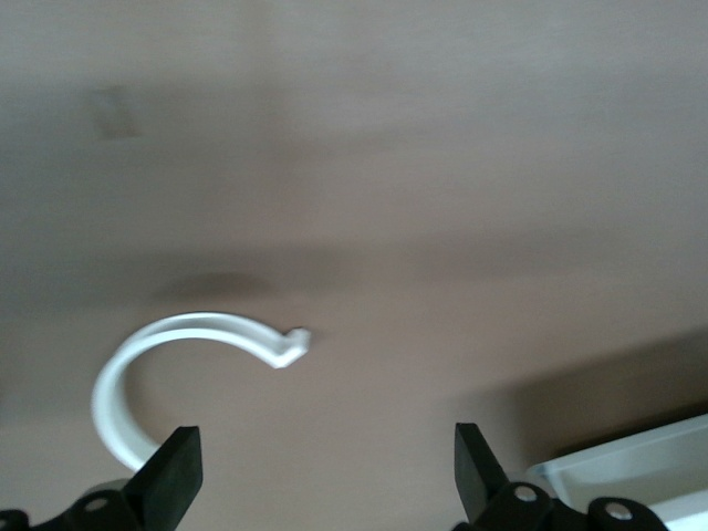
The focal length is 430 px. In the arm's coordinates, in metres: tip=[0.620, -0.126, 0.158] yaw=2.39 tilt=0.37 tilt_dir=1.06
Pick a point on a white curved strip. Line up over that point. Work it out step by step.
White curved strip: at (277, 349)
Going straight down, the gripper lands at: (321, 258)
Offset right in the picture ≈ -0.038 m
Offset up in the picture ≈ -0.065 m
Picture right, in the arm's axes = (cos(yaw), sin(yaw)) = (cos(2.39), sin(2.39)) = (-0.731, 0.683)
Picture up, in the arm's axes = (-sin(yaw), cos(yaw)) = (-0.683, -0.731)
Move = offset right · picture right + offset up · picture up = -0.038 · (-0.731, 0.683) + (-0.065) · (-0.683, -0.731) = (0.072, 0.022) m
Target = tip + move = (0.620, -0.126) + (0.072, 0.022) = (0.692, -0.104) m
Distance to move = √(0.072² + 0.022²) = 0.075 m
Lined up to begin with (within 0.02 m)? 0.075 ≥ 0.02, so no
